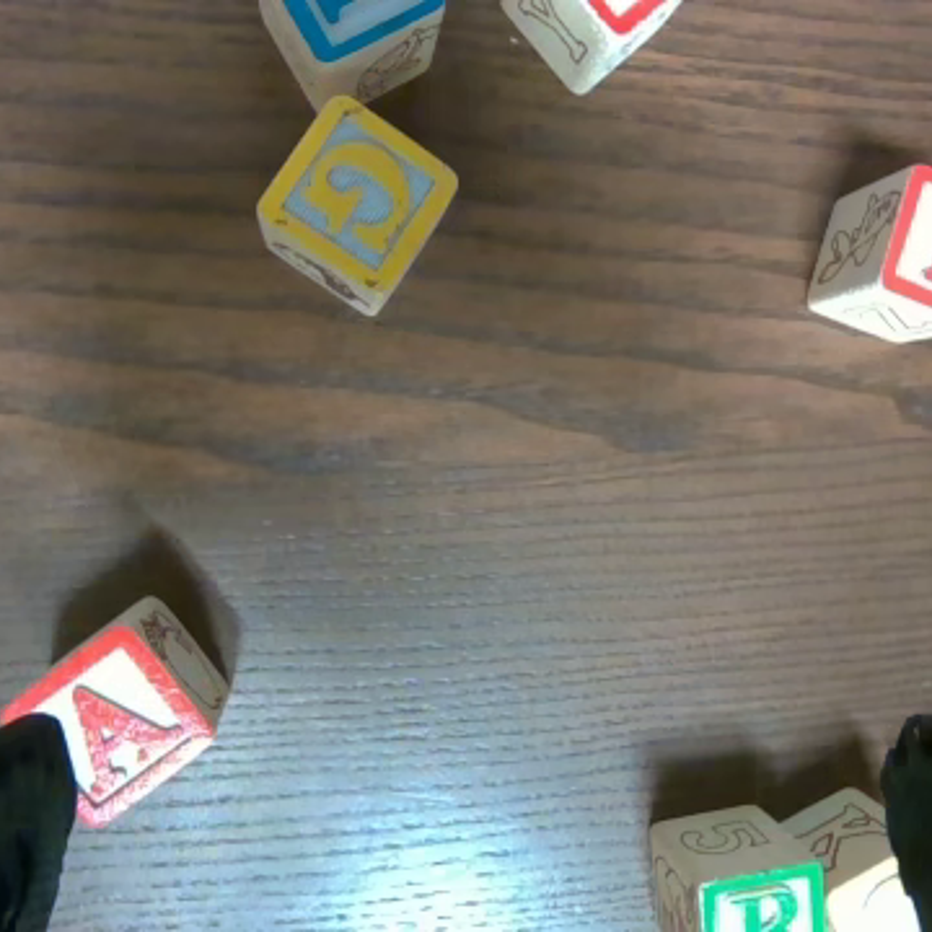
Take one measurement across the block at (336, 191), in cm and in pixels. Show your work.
Physical size ≈ 3.1 cm
Edge pixels: (288, 159), (420, 249)
Size in the image = √((420 - 288)² + (249 - 159)²) = 160 px
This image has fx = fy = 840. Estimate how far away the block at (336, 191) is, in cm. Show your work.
Distance from the camera = focal length × physical size / size in the image = 840 × 3.1 / 160 = 16.3 cm
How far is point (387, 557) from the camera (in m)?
0.20
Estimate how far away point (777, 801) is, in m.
0.22
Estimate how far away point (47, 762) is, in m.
0.09
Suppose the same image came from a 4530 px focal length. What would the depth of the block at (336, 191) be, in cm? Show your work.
Distance from the camera = focal length × physical size / size in the image = 4530 × 3.1 / 160 = 87.8 cm
